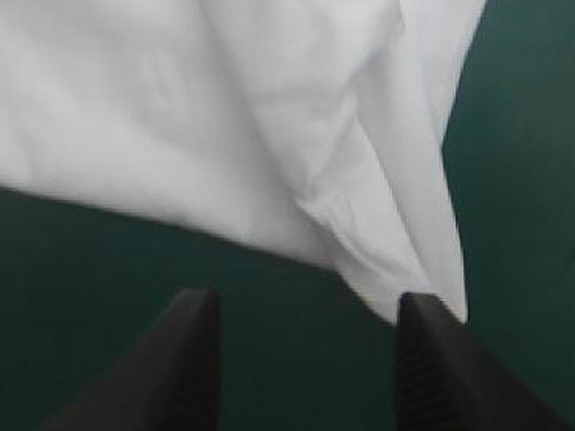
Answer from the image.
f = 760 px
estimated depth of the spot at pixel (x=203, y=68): 251 mm
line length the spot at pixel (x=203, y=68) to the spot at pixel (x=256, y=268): 68 mm
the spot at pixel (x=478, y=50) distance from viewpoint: 235 mm
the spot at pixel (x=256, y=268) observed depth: 255 mm
